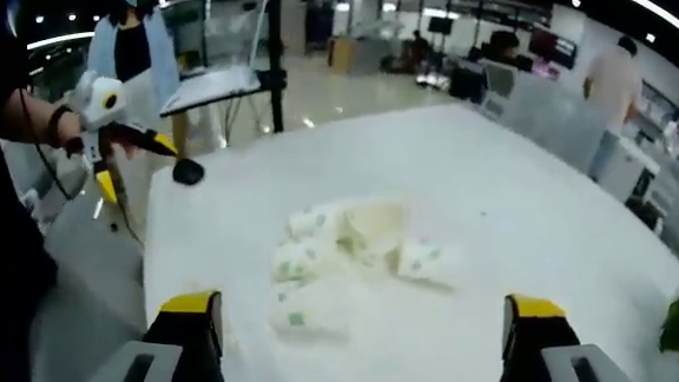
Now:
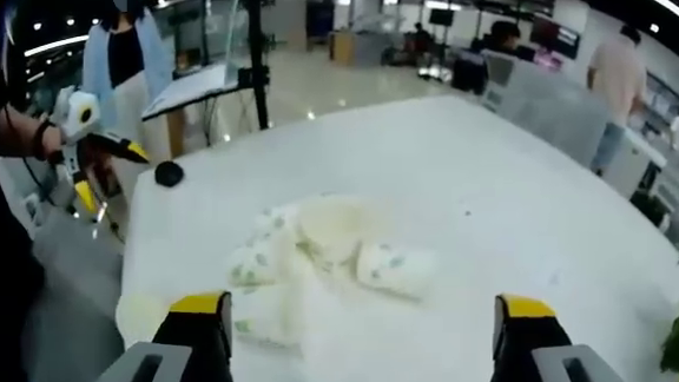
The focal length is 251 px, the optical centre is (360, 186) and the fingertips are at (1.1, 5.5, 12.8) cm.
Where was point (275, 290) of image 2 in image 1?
[324, 283]
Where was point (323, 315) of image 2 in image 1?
[366, 305]
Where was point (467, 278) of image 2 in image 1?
[488, 272]
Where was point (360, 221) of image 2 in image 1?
[402, 217]
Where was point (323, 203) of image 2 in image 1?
[369, 201]
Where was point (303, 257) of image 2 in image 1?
[343, 253]
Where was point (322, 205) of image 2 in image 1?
[368, 203]
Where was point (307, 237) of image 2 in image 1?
[355, 232]
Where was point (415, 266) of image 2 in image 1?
[450, 259]
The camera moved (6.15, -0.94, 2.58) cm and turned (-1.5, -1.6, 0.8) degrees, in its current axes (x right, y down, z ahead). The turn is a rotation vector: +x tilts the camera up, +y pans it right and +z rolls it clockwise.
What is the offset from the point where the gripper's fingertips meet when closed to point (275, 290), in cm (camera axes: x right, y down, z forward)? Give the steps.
In image 1: (324, 283)
Lens distortion: too large to triangulate
Estimated depth: about 22.1 cm
Right of the camera: about -8.4 cm
Down from the camera: about 10.3 cm
From the fingertips = (right, down, depth) - fingertips = (-8.4, 10.3, 22.1) - (1.1, 5.5, 12.8) = (-9.5, 4.8, 9.3) cm
Between the fingers? no
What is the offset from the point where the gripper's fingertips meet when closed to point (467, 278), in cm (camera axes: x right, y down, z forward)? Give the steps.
In image 1: (488, 272)
Lens distortion: too large to triangulate
Estimated depth: about 30.7 cm
Right of the camera: about 14.8 cm
Down from the camera: about 12.8 cm
From the fingertips = (right, down, depth) - fingertips = (14.8, 12.8, 30.7) - (1.1, 5.5, 12.8) = (13.7, 7.3, 17.9) cm
Between the fingers? no
